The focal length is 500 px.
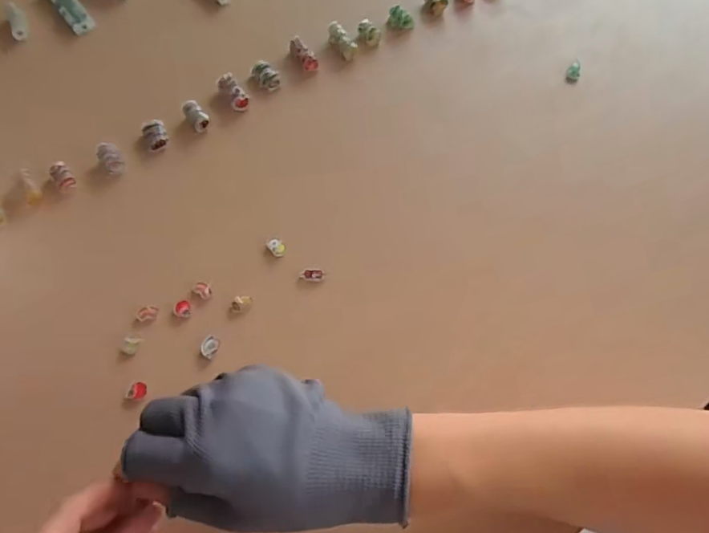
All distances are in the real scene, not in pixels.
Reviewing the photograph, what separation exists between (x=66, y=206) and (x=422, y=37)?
0.352m

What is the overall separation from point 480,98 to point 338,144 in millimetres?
133

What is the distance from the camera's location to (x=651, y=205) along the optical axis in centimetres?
40.2

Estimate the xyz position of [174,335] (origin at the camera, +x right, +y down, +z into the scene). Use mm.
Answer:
(-127, 49, 355)

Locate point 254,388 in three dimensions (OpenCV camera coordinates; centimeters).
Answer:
(-5.1, 6.3, 25.8)

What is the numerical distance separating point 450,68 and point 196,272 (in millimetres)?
291

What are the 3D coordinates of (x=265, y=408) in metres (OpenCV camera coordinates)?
(-0.044, 0.070, 0.249)

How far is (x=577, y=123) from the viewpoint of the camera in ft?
1.424

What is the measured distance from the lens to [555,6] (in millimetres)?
498

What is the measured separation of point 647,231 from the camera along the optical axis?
0.392 metres

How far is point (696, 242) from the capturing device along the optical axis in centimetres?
39.0

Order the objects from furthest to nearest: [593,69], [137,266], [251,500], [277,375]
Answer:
[593,69] > [137,266] > [277,375] > [251,500]

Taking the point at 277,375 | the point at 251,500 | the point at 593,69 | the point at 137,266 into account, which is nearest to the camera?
the point at 251,500

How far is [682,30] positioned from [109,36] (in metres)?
0.552

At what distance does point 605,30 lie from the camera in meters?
0.482

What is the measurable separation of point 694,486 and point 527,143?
28.2 centimetres

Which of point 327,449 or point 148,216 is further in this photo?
point 148,216

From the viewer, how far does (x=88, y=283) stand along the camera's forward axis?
37.4 centimetres

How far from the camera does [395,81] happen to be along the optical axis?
458 mm

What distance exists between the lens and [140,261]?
38.2 cm

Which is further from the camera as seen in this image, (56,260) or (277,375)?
(56,260)

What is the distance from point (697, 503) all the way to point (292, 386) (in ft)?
0.670
